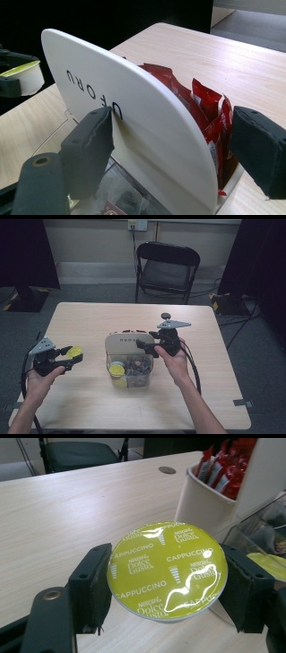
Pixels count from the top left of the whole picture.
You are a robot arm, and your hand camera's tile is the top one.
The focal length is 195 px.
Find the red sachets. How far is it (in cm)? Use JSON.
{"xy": [207, 111], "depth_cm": 13.0}
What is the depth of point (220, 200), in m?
0.102
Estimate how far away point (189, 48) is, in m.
0.480
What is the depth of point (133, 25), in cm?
95.8
